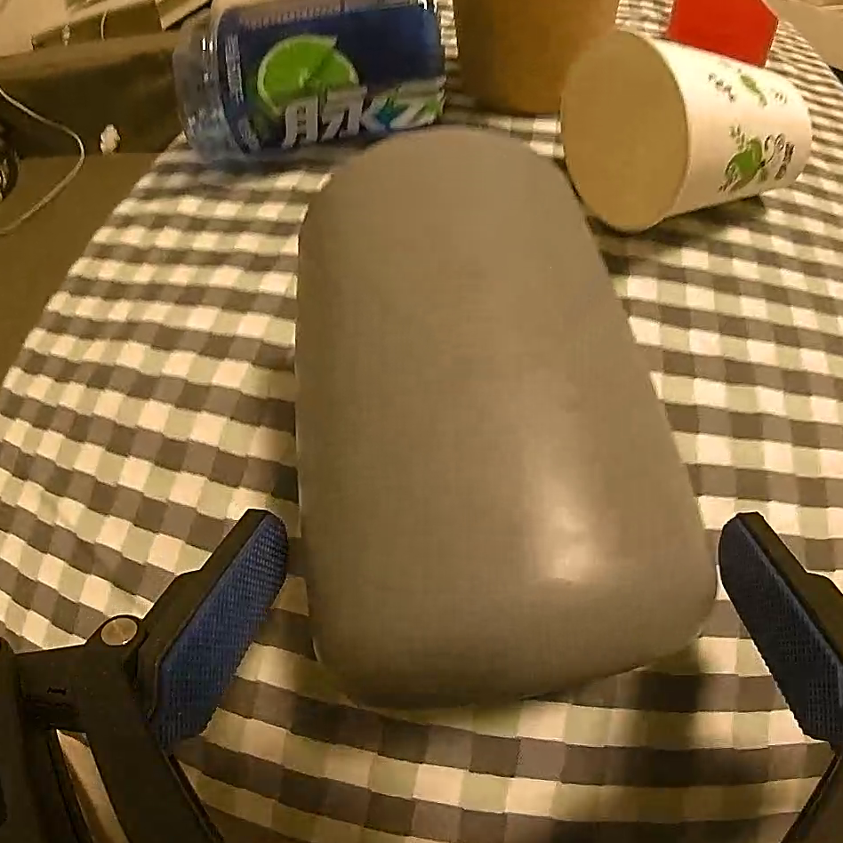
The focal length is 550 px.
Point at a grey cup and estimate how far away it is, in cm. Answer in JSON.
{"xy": [479, 413], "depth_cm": 8.1}
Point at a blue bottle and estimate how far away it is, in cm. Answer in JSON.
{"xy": [315, 65], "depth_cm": 17.6}
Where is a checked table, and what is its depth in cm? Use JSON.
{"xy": [835, 394], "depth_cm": 15.2}
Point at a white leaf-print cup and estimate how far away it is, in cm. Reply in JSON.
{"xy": [688, 140], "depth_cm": 14.2}
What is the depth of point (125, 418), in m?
0.138
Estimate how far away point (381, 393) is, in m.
0.085
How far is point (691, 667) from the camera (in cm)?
10.8
